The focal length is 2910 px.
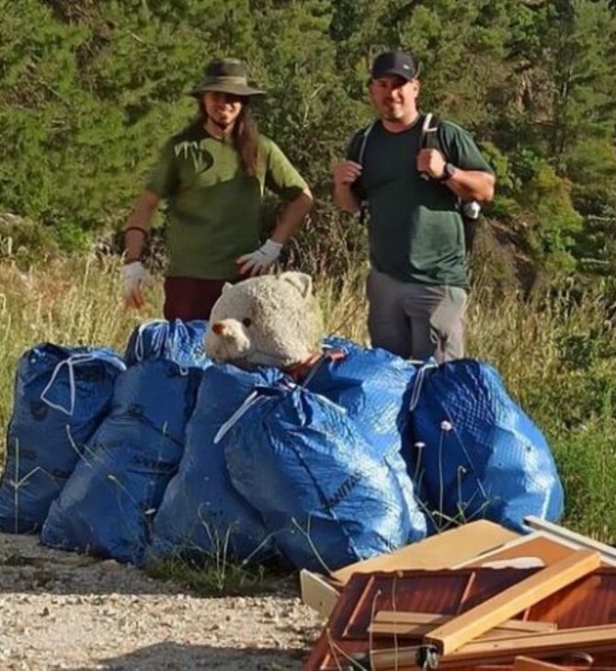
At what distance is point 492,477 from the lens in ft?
30.8

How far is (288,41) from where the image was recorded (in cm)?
5281

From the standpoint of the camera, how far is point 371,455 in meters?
9.09

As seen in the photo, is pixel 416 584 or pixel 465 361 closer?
pixel 416 584

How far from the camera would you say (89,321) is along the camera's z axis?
50.9 feet

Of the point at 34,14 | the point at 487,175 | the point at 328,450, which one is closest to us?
the point at 328,450

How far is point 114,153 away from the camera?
35031 mm

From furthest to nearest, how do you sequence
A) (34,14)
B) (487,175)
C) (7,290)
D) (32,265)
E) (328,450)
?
(34,14)
(32,265)
(7,290)
(487,175)
(328,450)

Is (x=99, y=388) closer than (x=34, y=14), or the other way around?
(x=99, y=388)

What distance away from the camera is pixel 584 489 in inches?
422

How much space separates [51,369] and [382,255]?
51.6 inches

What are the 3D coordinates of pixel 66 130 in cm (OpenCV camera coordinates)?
(-281, -238, 3391)

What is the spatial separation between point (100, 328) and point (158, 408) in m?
5.56

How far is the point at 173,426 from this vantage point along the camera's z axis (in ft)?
32.4

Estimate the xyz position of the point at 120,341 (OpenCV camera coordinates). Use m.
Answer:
(-1.00, 0.03, 15.59)

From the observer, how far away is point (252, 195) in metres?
11.4

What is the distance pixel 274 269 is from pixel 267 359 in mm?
3280

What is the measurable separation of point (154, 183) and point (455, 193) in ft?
4.90

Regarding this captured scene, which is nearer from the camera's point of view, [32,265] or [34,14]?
[32,265]

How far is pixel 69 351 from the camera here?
421 inches

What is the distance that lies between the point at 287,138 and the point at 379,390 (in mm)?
40190

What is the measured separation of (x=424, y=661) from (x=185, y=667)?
164 centimetres

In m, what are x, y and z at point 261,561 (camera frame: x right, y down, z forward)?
(-0.15, 0.72, 9.30)
